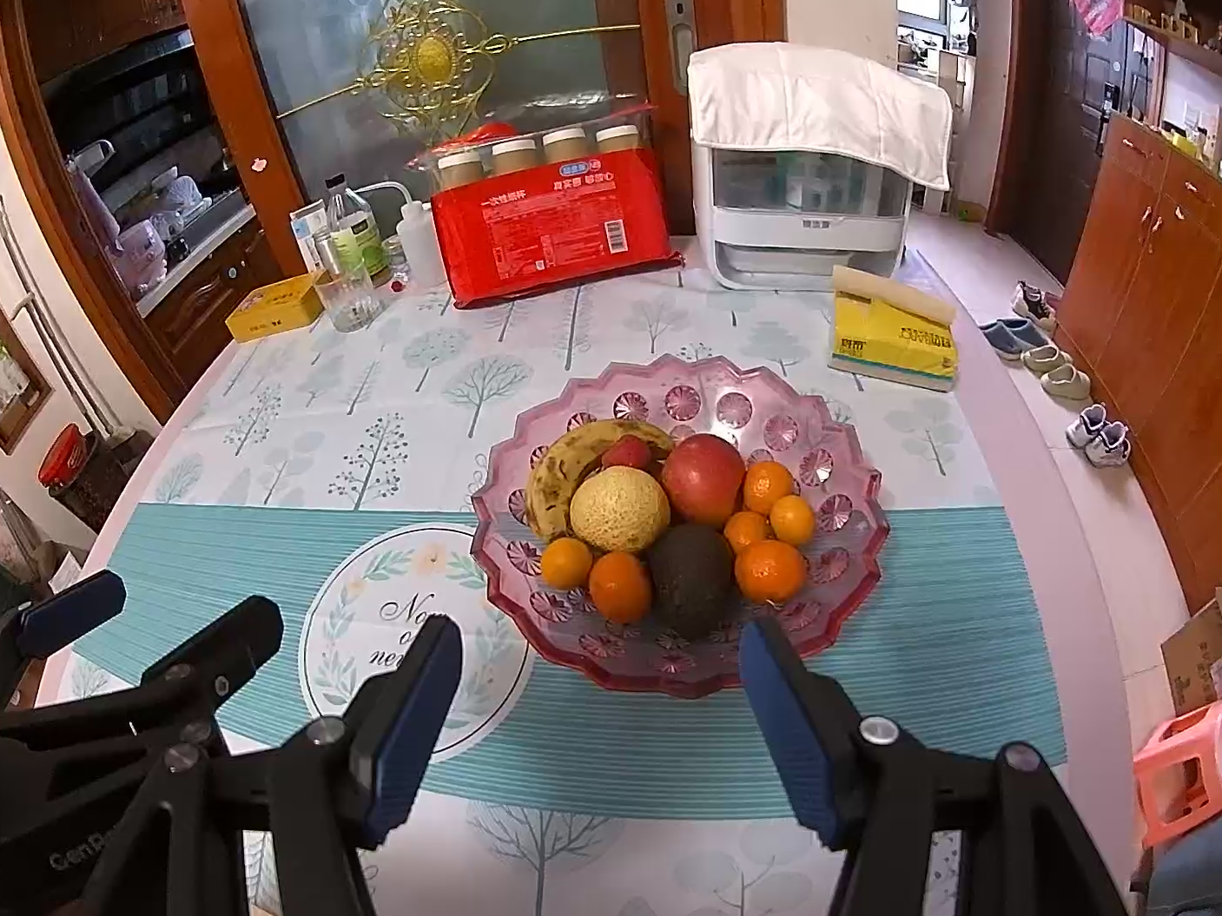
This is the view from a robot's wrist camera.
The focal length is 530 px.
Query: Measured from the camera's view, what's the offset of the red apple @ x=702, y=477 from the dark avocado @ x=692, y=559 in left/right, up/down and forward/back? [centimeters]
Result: 1.2 cm to the right; 5.1 cm up; 3.3 cm forward
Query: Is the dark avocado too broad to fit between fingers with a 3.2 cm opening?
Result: yes
